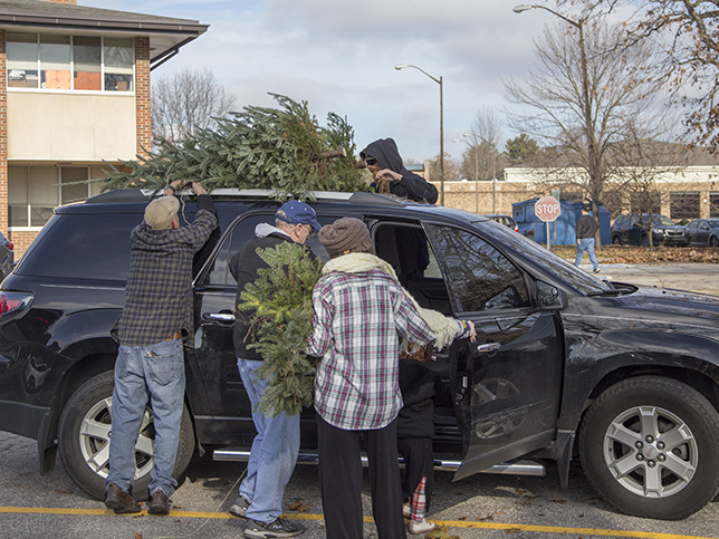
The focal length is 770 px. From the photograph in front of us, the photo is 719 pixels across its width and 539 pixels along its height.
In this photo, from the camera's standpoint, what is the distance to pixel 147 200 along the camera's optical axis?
5165 mm

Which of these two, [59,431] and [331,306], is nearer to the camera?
[331,306]

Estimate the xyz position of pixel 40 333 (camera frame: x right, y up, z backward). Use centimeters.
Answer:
(-202, -40, -492)

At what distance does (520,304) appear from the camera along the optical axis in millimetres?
4580

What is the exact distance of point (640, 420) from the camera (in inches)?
173

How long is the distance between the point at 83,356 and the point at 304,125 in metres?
2.07

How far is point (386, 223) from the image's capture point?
4884 millimetres

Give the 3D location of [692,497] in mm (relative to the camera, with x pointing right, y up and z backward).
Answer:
(1892, -1293, -4289)

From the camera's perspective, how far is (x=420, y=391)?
4.17 m

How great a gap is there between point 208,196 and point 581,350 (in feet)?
8.30

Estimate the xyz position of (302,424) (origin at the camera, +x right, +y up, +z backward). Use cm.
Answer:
(-35, -95, -469)

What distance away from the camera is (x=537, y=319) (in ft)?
14.8

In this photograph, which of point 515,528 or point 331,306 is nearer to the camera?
point 331,306

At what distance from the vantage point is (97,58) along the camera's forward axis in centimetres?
2432

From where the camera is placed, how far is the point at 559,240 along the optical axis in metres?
36.4

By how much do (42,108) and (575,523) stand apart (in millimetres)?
23416

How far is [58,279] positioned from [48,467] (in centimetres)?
118

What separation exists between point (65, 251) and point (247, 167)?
4.31 ft

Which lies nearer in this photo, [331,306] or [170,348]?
[331,306]

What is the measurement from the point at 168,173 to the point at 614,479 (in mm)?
3445

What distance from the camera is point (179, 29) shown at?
77.5ft
